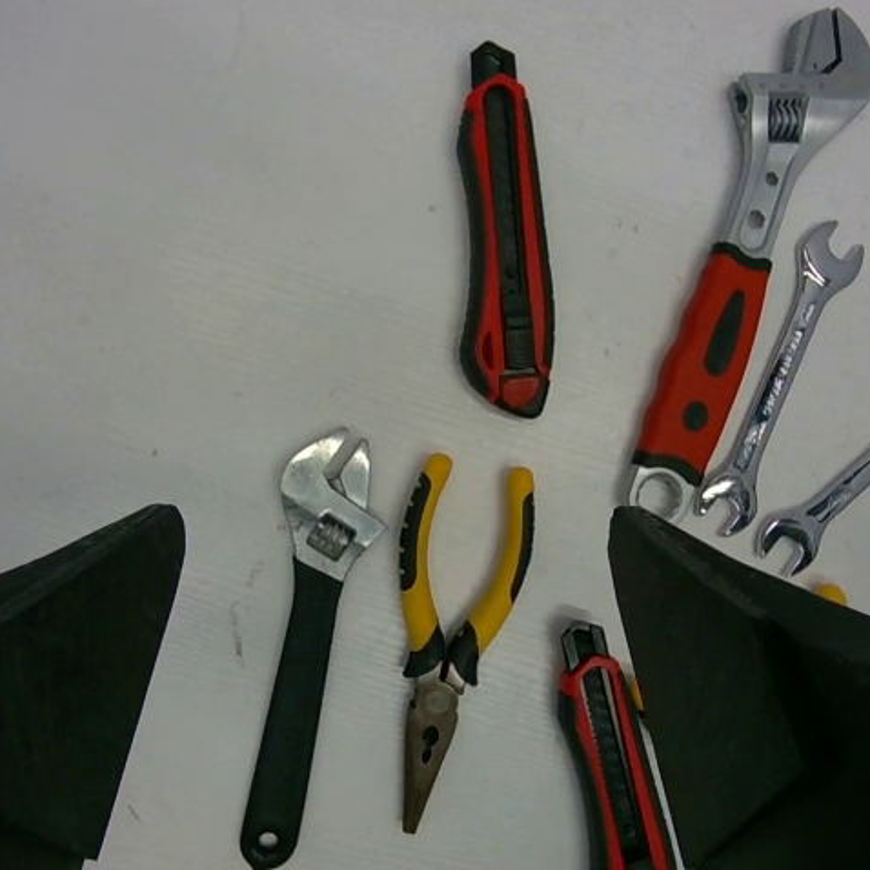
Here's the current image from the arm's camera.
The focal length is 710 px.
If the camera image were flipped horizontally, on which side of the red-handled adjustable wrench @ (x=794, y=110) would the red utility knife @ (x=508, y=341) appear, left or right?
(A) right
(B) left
(A) right
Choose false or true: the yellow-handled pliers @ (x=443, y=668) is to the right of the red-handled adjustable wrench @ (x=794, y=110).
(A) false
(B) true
(A) false
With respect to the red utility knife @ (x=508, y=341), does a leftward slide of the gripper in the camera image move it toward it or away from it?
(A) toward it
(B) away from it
(B) away from it
